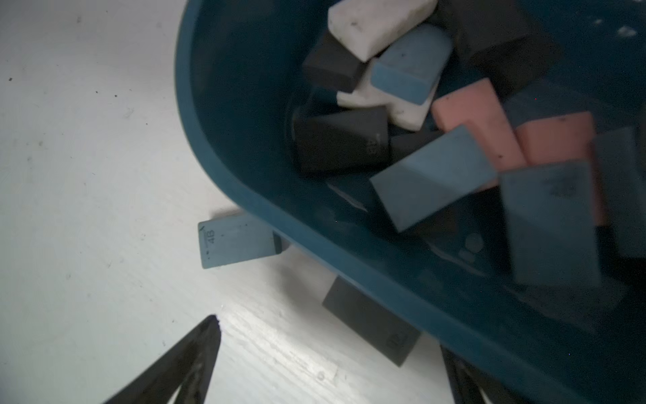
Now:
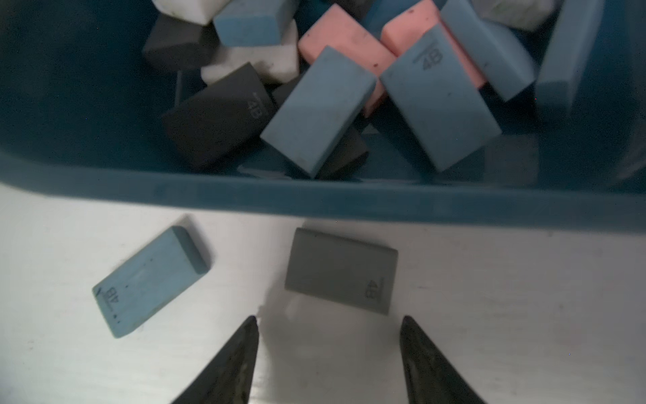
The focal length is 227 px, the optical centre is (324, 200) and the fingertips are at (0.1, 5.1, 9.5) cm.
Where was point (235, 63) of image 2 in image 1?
[370, 96]
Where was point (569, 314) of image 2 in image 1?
out of view
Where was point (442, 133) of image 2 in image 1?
[537, 254]
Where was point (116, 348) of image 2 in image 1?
[198, 273]
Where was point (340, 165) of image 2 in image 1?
[424, 231]
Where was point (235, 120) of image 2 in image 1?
[350, 149]
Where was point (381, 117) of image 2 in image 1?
[480, 195]
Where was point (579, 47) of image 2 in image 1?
out of view
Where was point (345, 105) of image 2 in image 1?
[456, 188]
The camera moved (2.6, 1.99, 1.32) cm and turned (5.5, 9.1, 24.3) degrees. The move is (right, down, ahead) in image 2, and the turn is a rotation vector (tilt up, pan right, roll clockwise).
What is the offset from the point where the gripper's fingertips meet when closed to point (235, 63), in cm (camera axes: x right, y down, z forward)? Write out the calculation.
Same point in image 1: (370, 96)
Lens distortion: small
Corrected for the turn = (370, 96) rotated by (-5.5, -9.1, -24.3) degrees = (293, 119)
Parallax in x = 293 - 235 = 58 px
Pixels from centre = 293 - 324 = -31 px
Depth = (focal length * move right - pixels from centre * move ahead) / parallax = (227 * 2.6 - (-31) * 1.32) / 58 = (590.2 - (-40.92)) / 58 = 631.12 / 58 = 10.9 cm
Right of the camera ~ -4.3 cm
Down from the camera ~ -6.2 cm
Offset = (right, down, depth) - fingertips = (-4.3, -6.2, 10.9) - (0.1, 5.1, 9.5) = (-4.4, -11.3, 1.4) cm
Between the fingers? no
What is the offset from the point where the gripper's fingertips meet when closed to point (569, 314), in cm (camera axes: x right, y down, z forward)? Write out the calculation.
Same point in image 1: out of view, so can't triangulate
Depth by eye ~ 9.2 cm
Right of the camera ~ 10.0 cm
Down from the camera ~ 4.3 cm
Offset = (right, down, depth) - fingertips = (10.0, 4.3, 9.2) - (0.1, 5.1, 9.5) = (9.9, -0.8, -0.3) cm
Between the fingers? no
